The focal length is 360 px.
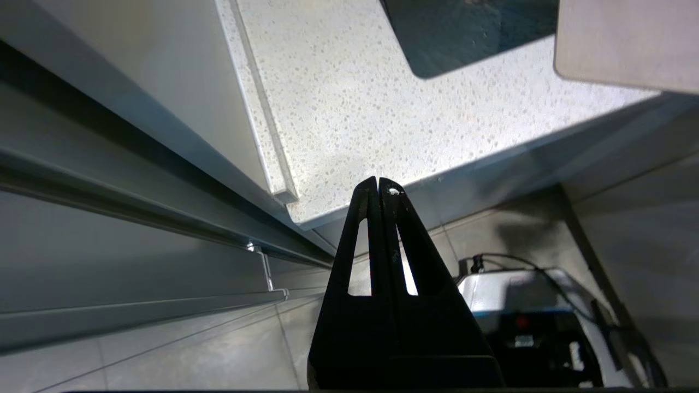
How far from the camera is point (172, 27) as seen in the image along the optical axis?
0.196m

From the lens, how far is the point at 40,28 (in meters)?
0.103

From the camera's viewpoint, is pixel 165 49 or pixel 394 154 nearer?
pixel 165 49

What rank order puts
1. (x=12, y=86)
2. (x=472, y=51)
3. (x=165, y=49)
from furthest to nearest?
(x=472, y=51) → (x=165, y=49) → (x=12, y=86)

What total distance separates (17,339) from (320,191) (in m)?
0.265

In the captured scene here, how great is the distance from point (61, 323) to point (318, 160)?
0.266m

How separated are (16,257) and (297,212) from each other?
24.0cm

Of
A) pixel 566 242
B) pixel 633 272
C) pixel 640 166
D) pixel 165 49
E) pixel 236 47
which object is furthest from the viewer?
pixel 566 242

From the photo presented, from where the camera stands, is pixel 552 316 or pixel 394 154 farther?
pixel 552 316

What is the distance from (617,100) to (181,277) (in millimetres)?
424

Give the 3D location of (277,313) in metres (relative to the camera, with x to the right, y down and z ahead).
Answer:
(-0.260, 0.377, 1.197)

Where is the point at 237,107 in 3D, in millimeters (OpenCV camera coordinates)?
(-98, -80, 296)

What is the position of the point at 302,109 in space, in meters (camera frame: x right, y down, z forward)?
(-0.054, -0.098, 0.374)

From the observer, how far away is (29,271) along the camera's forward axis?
120 millimetres

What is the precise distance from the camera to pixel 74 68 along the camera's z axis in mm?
119

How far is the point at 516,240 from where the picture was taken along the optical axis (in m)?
1.205

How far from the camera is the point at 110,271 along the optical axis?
0.160m

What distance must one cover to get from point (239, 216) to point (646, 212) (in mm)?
909

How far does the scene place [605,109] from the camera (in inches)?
13.93

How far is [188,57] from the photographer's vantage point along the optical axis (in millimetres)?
208

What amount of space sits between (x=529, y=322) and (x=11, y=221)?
1022 millimetres

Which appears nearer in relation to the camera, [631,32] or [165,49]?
[165,49]

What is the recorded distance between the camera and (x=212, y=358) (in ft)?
3.837
